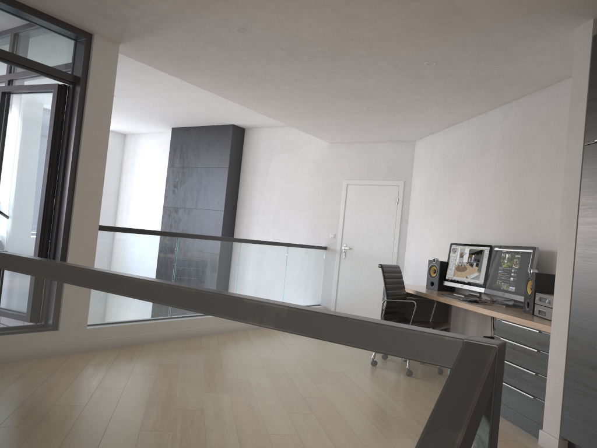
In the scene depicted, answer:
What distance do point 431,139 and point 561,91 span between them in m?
2.44

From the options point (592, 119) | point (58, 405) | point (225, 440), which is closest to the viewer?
point (225, 440)

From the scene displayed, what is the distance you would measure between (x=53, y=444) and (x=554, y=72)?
430 cm

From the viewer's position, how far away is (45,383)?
1448mm

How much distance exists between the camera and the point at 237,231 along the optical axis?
29.3ft

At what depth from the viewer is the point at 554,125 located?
4.40 metres

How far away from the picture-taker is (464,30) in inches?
141

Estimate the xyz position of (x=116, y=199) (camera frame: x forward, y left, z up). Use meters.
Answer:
(10.75, 3.79, 0.50)

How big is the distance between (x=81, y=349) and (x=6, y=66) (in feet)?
16.3

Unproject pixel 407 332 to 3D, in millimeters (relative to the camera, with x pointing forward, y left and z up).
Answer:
(859, -182, -180)

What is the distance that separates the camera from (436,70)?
14.5ft

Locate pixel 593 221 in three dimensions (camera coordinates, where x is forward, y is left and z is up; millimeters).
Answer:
(3058, -1743, 16)

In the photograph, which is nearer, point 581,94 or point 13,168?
point 581,94

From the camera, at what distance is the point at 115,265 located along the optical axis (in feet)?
15.7

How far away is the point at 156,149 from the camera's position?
10.3m

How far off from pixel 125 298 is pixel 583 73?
319 cm

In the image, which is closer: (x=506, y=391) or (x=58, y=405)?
(x=58, y=405)

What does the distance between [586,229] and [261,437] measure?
278 cm

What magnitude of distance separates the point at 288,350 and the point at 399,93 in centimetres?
453

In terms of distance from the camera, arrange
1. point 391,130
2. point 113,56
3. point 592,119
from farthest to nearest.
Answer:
point 391,130
point 113,56
point 592,119

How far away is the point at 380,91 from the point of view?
16.9 ft

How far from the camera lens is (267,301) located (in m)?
1.04

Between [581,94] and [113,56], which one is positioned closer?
[581,94]
